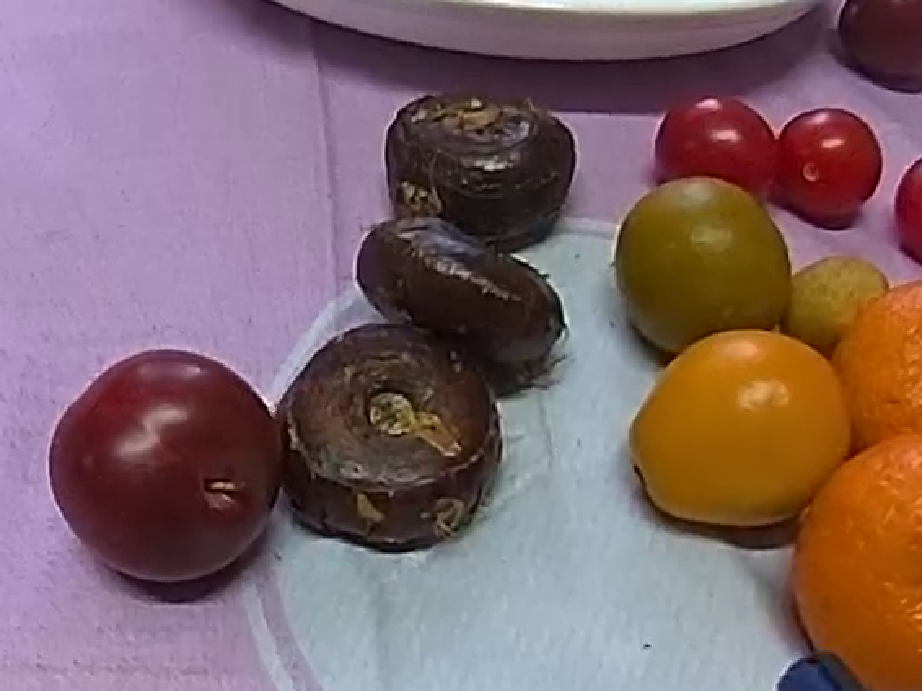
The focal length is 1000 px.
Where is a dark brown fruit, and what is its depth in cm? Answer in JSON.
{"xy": [388, 413], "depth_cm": 17.9}
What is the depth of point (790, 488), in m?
0.165
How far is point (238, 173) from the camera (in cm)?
25.2
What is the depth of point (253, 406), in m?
0.169
